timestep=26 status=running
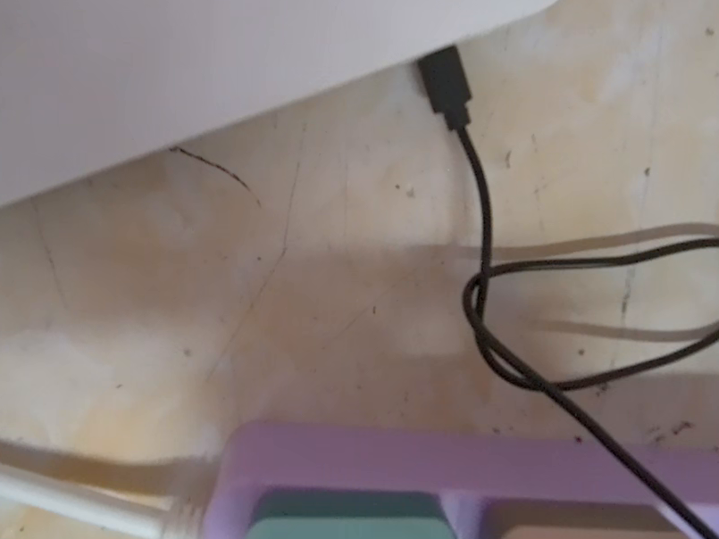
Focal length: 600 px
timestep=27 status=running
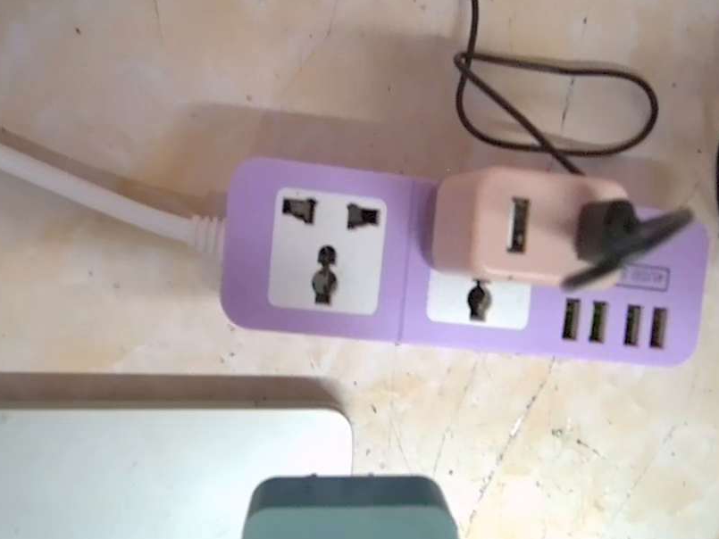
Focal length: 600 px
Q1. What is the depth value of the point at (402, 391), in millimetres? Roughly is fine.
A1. 218mm.

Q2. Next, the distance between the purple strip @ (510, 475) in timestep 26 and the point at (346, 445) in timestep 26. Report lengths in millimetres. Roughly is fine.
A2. 39mm.

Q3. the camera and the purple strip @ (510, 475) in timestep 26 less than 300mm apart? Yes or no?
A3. Yes.

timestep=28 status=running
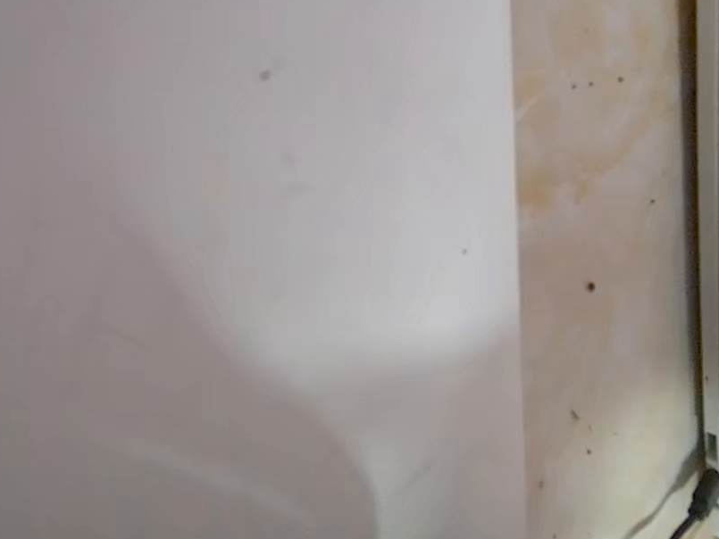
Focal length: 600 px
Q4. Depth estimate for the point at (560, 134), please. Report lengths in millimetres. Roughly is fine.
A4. 136mm.

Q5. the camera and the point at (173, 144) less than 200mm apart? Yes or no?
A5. Yes.

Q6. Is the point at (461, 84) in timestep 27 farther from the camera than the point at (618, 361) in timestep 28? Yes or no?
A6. Yes.

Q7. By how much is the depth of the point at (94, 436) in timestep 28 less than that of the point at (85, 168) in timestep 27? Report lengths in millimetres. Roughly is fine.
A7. 132mm.

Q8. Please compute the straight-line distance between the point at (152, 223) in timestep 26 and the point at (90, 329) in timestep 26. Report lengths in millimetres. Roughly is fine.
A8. 30mm.

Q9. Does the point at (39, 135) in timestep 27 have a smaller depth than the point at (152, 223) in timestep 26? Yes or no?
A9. No.

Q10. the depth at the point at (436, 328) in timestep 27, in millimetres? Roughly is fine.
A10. 187mm.

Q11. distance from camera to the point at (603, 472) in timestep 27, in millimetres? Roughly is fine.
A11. 232mm.

